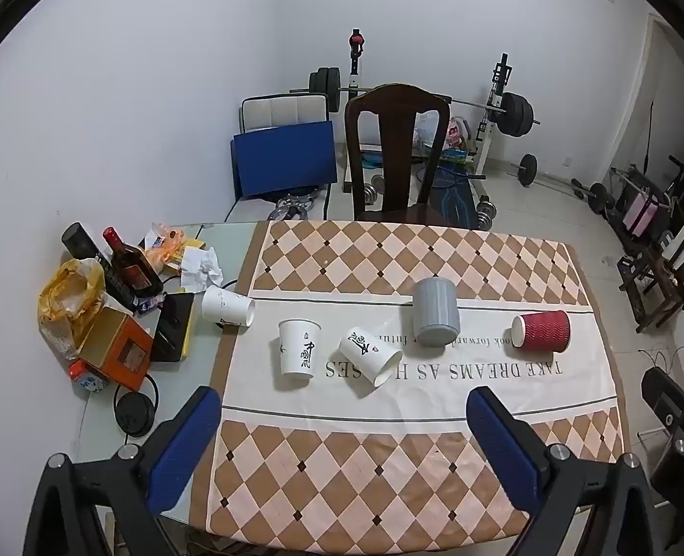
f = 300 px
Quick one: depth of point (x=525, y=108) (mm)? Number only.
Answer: 1513
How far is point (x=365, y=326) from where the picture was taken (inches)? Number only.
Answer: 22.2
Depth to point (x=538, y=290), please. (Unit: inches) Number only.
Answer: 24.2
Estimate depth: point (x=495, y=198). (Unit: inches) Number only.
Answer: 82.3
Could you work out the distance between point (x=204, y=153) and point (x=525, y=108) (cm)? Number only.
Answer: 197.0
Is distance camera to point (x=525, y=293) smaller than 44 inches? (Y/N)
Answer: Y.
